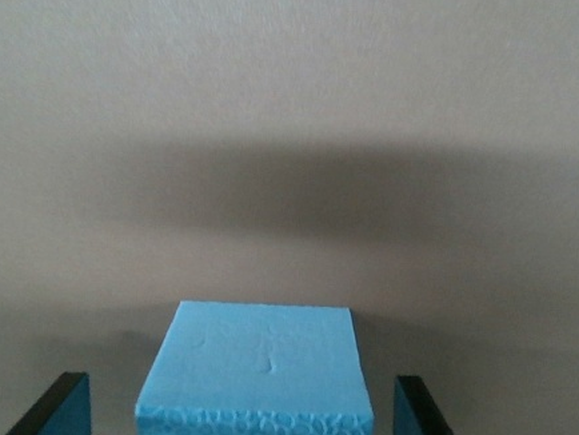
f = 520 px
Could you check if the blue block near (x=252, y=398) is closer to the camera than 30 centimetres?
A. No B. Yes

B.

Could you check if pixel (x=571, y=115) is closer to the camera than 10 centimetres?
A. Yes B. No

B.

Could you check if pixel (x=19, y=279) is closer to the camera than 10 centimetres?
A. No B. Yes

A.

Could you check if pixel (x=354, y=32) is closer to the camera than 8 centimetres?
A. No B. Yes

A.

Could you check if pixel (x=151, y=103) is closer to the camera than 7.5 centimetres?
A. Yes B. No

B.

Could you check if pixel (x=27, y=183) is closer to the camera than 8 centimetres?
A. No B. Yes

A.

